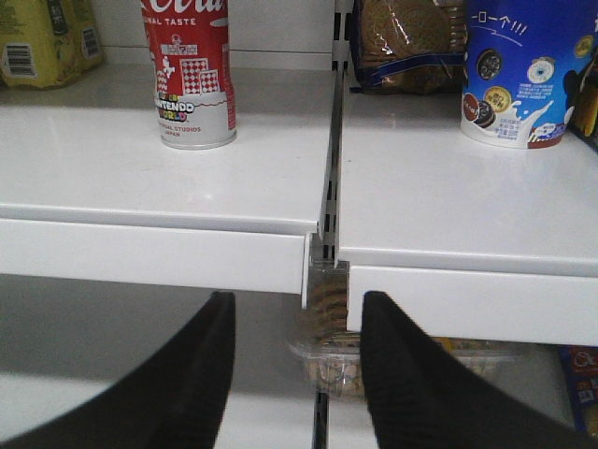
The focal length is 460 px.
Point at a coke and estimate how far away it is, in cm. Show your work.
Pixel: (190, 79)
Opposite edges: (155, 76), (229, 70)
Apparent span = √((229 - 155)² + (76 - 70)²) = 74 px
Real span ≈ 4.6 cm
Distance from the camera = focal length × real span / apparent span = 460 × 4.6 / 74 = 28.6 cm
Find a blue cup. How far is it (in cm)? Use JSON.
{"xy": [518, 76], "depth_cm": 28.0}
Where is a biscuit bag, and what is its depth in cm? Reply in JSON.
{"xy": [407, 42], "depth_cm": 39.5}
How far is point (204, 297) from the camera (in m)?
0.638
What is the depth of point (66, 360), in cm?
54.0
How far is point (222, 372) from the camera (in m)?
0.101
